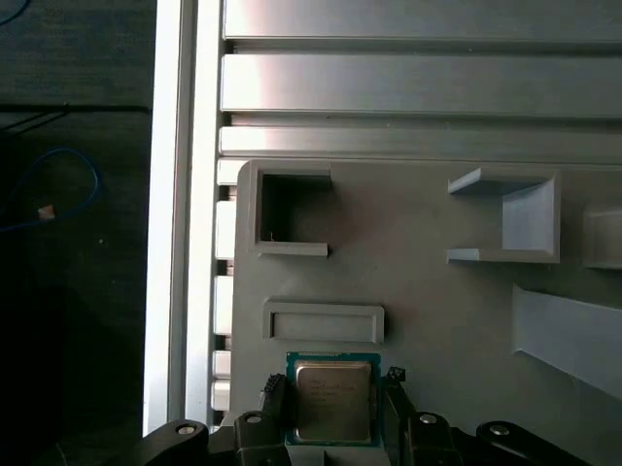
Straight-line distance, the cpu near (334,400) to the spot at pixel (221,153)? It's about 13.8 cm.
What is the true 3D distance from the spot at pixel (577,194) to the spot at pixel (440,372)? It's about 11.3 cm.
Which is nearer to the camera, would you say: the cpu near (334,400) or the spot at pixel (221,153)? Pretty sure it's the cpu near (334,400).
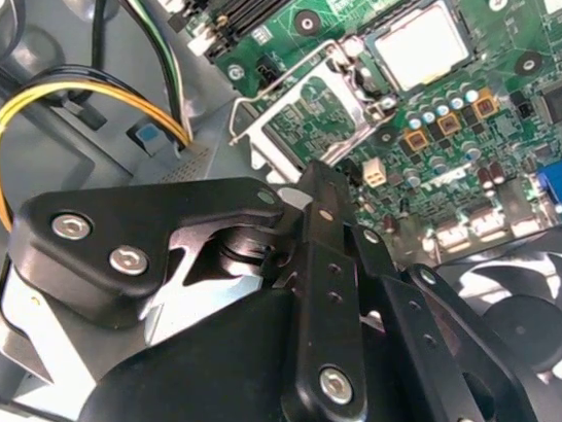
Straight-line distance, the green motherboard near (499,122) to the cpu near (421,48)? It's about 6.5 cm.
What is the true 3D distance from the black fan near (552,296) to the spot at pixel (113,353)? It's about 18.6 cm.
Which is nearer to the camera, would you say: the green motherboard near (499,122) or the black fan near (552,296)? Pretty sure it's the black fan.
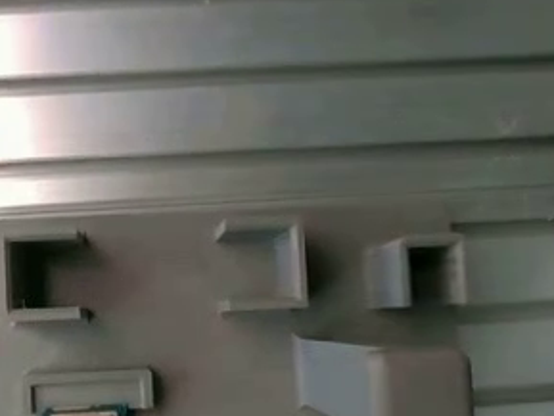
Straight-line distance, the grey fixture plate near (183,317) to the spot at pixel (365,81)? It's about 14.4 cm.
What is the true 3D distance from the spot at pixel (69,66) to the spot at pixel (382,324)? It's about 19.1 cm.
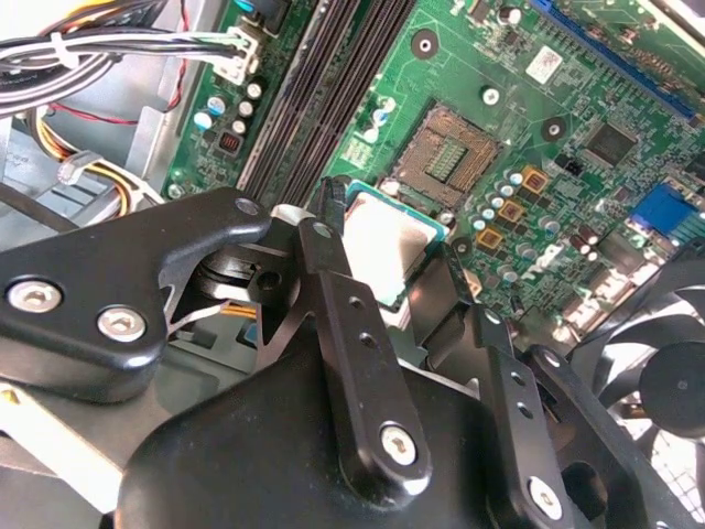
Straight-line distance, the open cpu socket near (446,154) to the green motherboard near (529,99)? It's about 4.4 cm.
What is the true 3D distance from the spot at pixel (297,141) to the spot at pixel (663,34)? It's about 14.2 cm.
